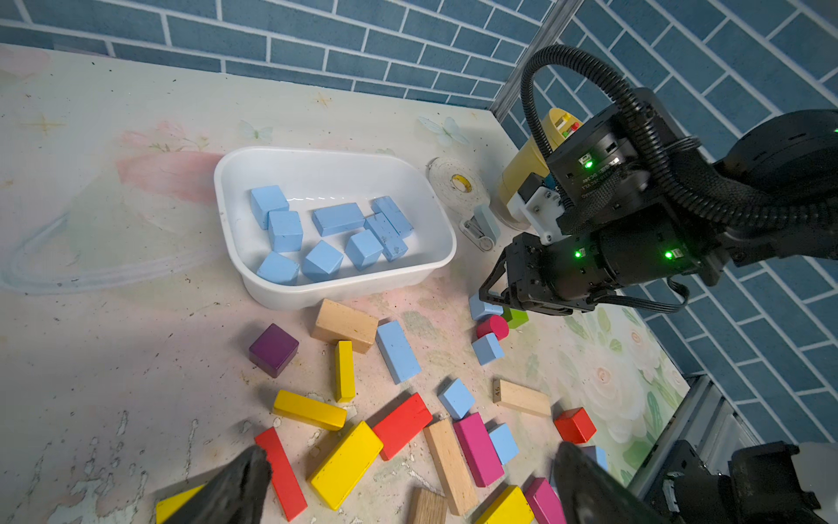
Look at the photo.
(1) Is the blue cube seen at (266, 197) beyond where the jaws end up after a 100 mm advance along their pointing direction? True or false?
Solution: true
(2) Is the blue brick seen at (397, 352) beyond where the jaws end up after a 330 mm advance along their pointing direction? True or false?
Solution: false
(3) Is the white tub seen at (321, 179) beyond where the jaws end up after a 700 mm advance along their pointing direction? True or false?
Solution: false
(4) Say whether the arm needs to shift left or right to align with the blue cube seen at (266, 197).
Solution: left
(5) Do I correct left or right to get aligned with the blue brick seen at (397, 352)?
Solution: left
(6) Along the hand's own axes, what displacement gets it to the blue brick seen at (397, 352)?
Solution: 13 mm left, then 117 mm down, then 185 mm forward
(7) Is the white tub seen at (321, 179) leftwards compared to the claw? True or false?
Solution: true
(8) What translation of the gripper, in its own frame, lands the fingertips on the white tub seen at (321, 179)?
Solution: 108 mm left, then 29 mm up, then 309 mm forward
